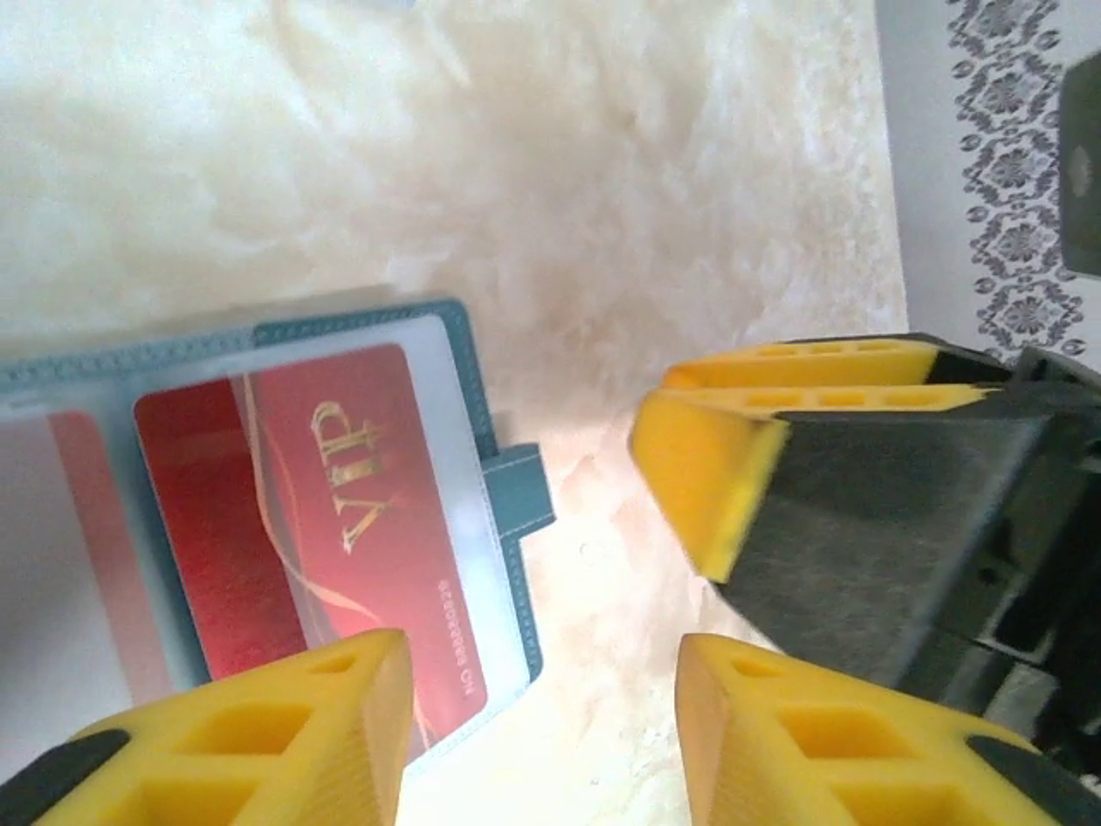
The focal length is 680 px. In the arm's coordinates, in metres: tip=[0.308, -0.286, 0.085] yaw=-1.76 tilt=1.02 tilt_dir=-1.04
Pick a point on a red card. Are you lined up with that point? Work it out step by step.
Red card: at (327, 499)
Going straight down, the gripper lands at: (323, 624)
Gap right in the image ≈ 0.000 m
Gap up in the image ≈ 0.023 m
Image right, in the arm's axes = (cos(yaw), sin(yaw)) = (cos(-1.76), sin(-1.76)) = (-0.188, -0.982)
Image up, in the arm's axes = (-sin(yaw), cos(yaw)) = (0.982, -0.188)
Move = gap right × image right + gap up × image up = 0.000 × (-0.188, -0.982) + 0.023 × (0.982, -0.188) = (0.023, -0.004) m
Target = tip + move = (0.308, -0.286) + (0.023, -0.004) = (0.331, -0.290) m
Distance to move = √(0.023² + (-0.004)²) = 0.023 m
Lined up (within 0.02 m)? 0.023 ≥ 0.02, so no
